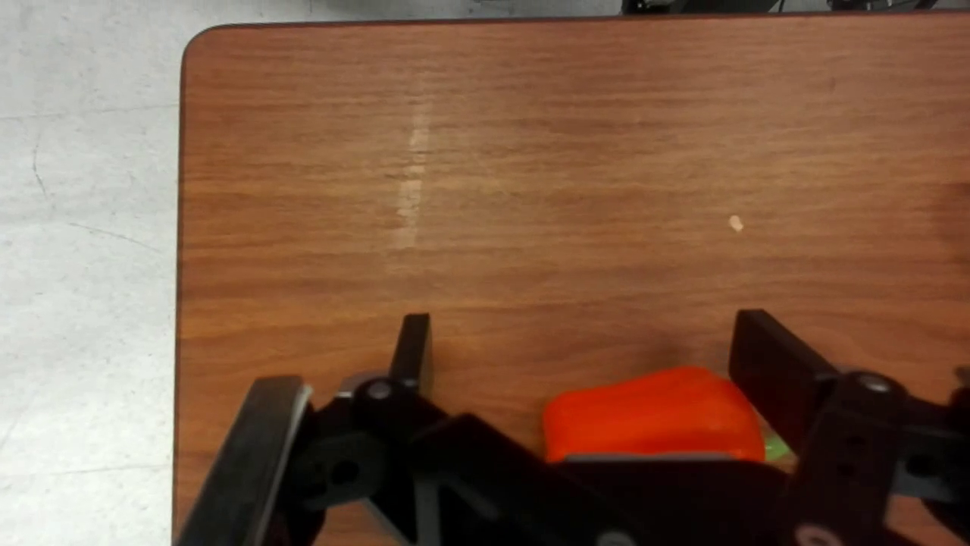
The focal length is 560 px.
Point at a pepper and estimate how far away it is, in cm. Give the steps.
Pixel: (655, 418)
Edge pixels: (542, 414), (757, 413)
Size in pixels = sqrt((757 - 542)^2 + (414 - 413)^2) = 215 px
True size: about 5.9 cm
Distance = focal length * true size / size in pixels = 560 * 5.9 / 215 = 15.4 cm
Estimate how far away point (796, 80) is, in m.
0.19
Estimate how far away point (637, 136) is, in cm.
19.0
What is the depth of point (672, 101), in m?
0.19
